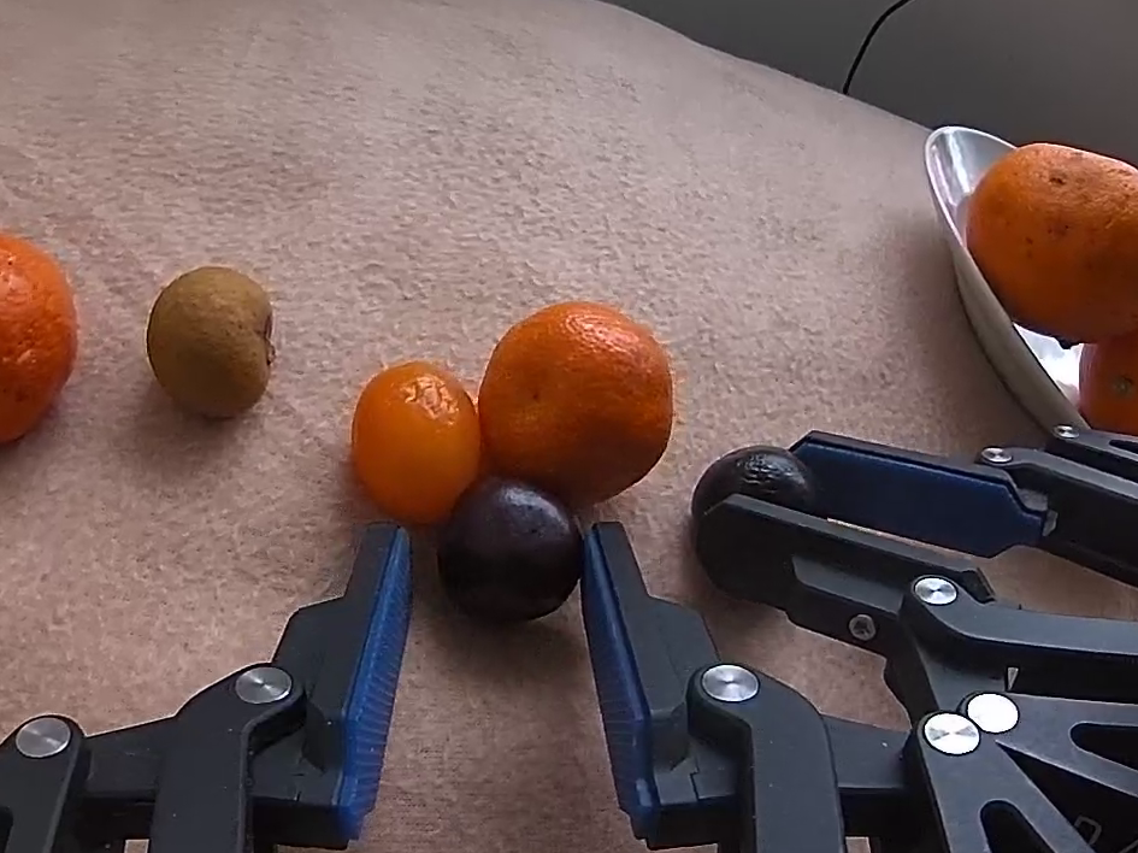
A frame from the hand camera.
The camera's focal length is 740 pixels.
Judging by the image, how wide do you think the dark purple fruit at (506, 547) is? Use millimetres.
Edge to edge, the dark purple fruit at (506, 547) spans 23 millimetres.
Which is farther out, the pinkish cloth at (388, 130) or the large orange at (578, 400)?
Of the pinkish cloth at (388, 130) and the large orange at (578, 400), the more distant from the viewpoint is the pinkish cloth.
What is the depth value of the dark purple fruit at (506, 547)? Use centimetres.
The distance between the lens and the dark purple fruit at (506, 547) is 11.4 centimetres.
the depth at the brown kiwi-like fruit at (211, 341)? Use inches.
The depth of the brown kiwi-like fruit at (211, 341) is 4.7 inches.
